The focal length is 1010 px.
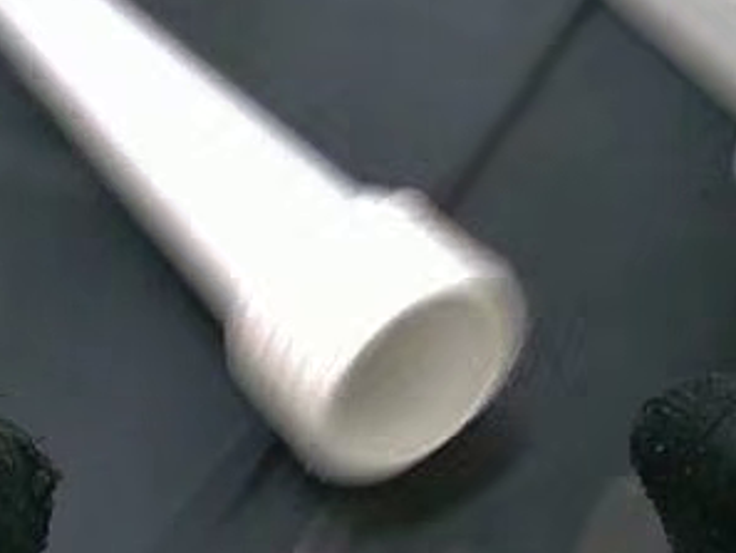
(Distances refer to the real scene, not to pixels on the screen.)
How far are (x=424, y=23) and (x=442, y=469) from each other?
0.671 ft

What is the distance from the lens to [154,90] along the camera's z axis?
302 mm

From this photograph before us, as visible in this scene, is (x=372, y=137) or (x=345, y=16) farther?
(x=345, y=16)

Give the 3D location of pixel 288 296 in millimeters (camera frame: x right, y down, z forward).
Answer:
(-18, 5, 229)

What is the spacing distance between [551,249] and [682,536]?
0.186 metres

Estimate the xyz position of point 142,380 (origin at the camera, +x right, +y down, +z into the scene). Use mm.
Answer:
(-56, 26, 245)

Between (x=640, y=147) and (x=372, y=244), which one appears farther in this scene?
(x=640, y=147)

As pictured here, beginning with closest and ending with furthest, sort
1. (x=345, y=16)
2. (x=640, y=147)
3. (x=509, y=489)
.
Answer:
(x=509, y=489) < (x=640, y=147) < (x=345, y=16)

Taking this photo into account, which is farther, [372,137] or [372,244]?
[372,137]

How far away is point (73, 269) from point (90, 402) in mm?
51

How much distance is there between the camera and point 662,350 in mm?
251

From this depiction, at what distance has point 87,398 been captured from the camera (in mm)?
242

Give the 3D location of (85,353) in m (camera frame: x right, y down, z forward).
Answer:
(-0.072, 0.020, 0.252)

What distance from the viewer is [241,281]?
24.3 centimetres

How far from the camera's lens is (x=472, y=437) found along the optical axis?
0.759 feet

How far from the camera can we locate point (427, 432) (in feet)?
0.749

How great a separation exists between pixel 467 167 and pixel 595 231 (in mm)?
45

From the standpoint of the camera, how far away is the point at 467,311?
22.5 centimetres

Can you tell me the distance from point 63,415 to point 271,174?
0.081 metres

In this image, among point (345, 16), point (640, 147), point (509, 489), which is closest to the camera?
point (509, 489)

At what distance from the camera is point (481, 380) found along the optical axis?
0.233m

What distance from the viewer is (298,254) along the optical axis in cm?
23.5

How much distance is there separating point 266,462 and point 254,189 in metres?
0.073
